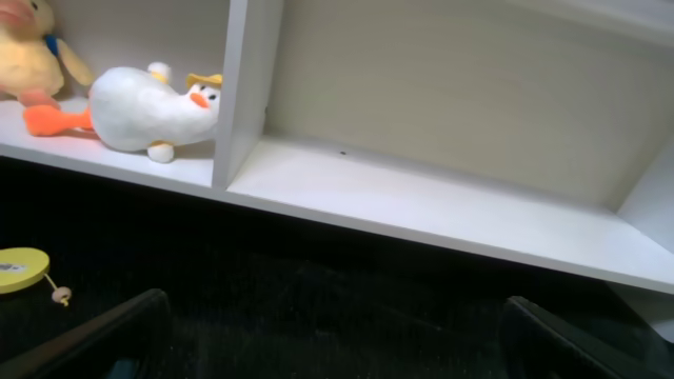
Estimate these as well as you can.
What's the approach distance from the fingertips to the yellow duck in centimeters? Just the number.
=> 29.2
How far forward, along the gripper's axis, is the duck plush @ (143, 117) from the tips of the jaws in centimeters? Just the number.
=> 21.3
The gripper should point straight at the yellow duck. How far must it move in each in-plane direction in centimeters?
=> 32.2 to the left, then 1.1 up
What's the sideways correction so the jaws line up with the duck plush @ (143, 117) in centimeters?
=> 16.8 to the left
